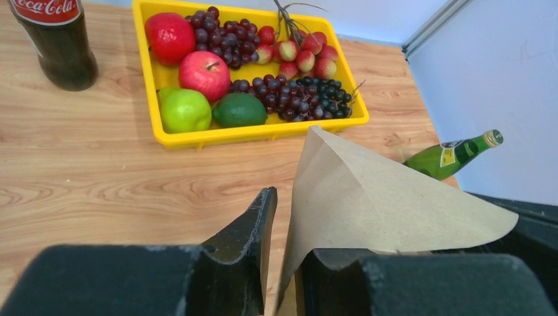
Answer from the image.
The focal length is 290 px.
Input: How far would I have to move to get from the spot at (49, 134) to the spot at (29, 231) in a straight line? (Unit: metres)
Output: About 0.125 m
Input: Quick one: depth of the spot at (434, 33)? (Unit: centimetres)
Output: About 75.5 cm
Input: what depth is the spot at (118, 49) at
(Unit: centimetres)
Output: About 45.2 cm
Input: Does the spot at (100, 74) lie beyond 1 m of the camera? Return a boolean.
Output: False
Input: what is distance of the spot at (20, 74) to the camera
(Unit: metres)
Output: About 0.382 m
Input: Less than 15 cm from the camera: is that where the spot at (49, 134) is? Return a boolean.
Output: False
